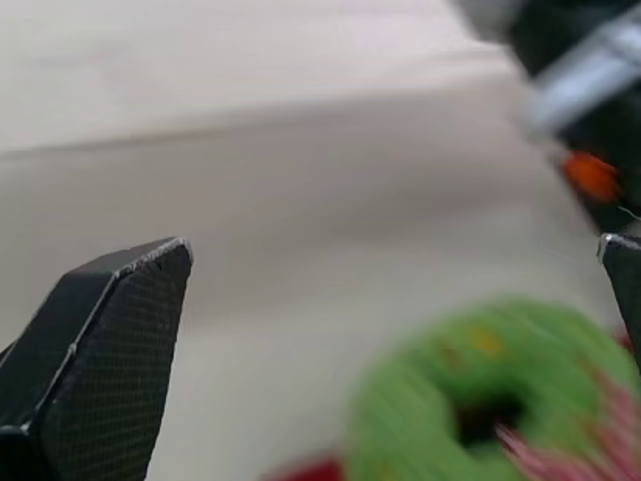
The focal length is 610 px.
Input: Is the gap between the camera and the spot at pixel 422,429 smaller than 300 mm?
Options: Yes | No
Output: Yes
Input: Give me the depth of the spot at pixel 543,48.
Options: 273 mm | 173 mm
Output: 173 mm
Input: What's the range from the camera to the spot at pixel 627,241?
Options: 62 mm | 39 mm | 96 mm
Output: 96 mm
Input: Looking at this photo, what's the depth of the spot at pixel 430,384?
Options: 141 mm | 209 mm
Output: 141 mm
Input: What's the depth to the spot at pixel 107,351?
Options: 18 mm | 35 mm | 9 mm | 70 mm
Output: 70 mm
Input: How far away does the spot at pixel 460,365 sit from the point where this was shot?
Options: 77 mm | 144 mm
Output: 144 mm
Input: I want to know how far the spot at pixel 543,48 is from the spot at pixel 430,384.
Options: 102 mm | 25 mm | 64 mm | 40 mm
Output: 102 mm
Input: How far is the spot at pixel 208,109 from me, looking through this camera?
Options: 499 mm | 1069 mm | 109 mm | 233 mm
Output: 233 mm
